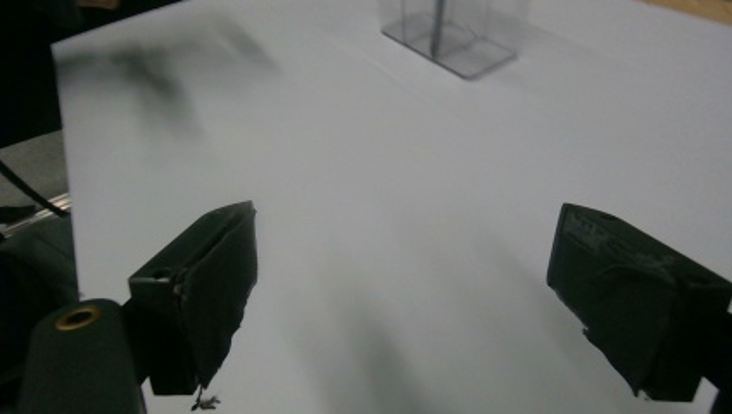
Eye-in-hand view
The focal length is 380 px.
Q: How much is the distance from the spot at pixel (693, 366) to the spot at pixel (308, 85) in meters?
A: 0.307 metres
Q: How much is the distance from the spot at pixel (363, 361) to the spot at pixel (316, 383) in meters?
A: 0.022 metres
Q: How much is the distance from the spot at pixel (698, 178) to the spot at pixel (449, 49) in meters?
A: 0.184 metres
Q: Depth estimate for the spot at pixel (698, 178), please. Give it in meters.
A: 0.210 metres
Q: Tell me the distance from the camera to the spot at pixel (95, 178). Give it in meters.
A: 0.274 metres
